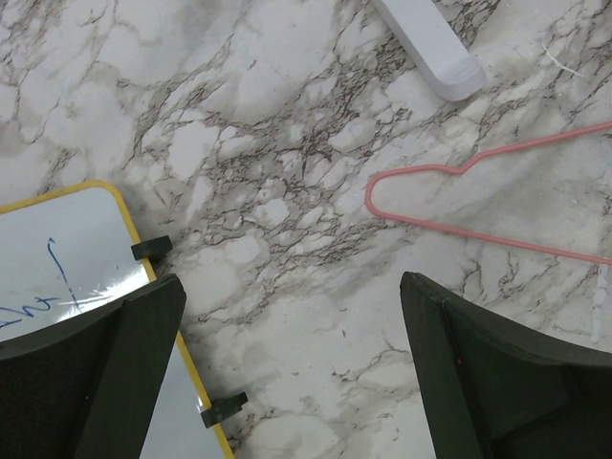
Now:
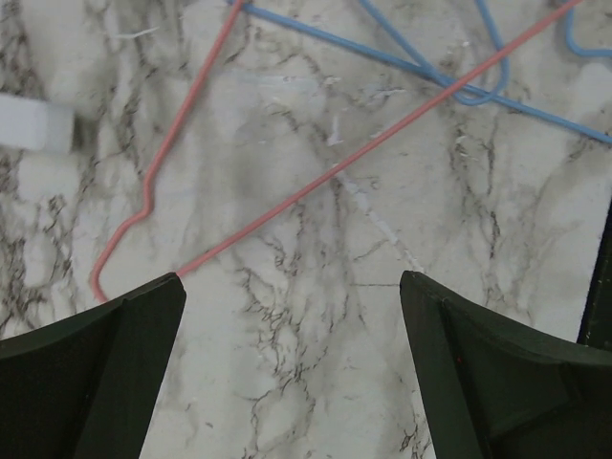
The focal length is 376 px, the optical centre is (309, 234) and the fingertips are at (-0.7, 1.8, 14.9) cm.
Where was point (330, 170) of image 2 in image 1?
[599, 258]
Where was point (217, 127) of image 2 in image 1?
[555, 166]
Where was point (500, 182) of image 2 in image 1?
out of view
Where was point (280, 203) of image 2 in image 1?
[545, 246]
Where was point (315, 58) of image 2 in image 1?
out of view
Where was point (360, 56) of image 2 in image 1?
out of view
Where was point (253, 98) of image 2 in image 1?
[598, 171]
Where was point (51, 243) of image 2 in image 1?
[373, 132]
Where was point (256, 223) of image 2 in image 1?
[516, 243]
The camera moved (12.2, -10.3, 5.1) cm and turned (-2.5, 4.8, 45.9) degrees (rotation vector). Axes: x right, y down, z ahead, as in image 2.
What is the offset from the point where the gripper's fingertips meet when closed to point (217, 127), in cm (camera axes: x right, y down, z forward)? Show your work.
Match in image 1: (555, 166)
Lens distortion: small
Corrected for the turn = (555, 166) rotated by (2.5, -4.8, -45.9) degrees = (395, 12)
Parallax in x = 395 - 217 = 178 px
Pixels from centre = 395 - 309 = 86 px
Depth = (focal length * move right - pixels from centre * move ahead) / parallax = (376 * 12.2 - 86 * 5.1) / 178 = (4587.2 - 438.6) / 178 = 4148.6 / 178 = 23.3 cm
Right of the camera = (x - centre x) * depth / focal length = (217 - 309) * 23.3 / 376 = -5.7 cm
Down from the camera = (y - centre y) * depth / focal length = (127 - 234) * 23.3 / 376 = -6.6 cm
Offset = (right, down, depth) - fingertips = (-5.7, -6.6, 23.3) - (-0.7, 1.8, 14.9) = (-5.0, -8.4, 8.4) cm
Between the fingers? no
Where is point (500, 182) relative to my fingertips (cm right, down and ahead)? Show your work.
Match in image 1: out of view, so can't triangulate
Estimated depth ≈ 23.1 cm
Right of the camera = (x - centre x) * depth / focal length = (500 - 309) * 23.1 / 376 = 11.7 cm
Down from the camera = (y - centre y) * depth / focal length = (182 - 234) * 23.1 / 376 = -3.2 cm
Offset = (right, down, depth) - fingertips = (11.7, -3.2, 23.1) - (-0.7, 1.8, 14.9) = (12.4, -5.0, 8.2) cm
Between the fingers? no
